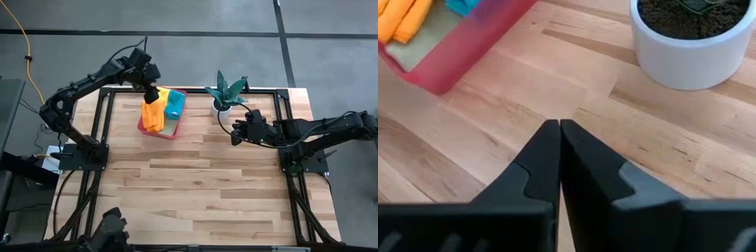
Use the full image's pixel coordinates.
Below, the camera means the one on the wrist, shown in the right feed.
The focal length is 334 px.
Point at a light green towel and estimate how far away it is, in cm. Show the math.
Location: (424, 40)
Opposite edges: (395, 61), (447, 9)
Apparent size = sqrt((447 - 395)^2 + (61 - 9)^2) = 74 px
True size: about 9.3 cm
Depth = focal length * true size / apparent size = 334 * 9.3 / 74 = 42.0 cm
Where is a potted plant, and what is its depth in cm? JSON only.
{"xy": [697, 13], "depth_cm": 27.1}
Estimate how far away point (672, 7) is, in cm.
28.3
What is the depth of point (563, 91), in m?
0.354
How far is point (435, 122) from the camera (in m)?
0.393
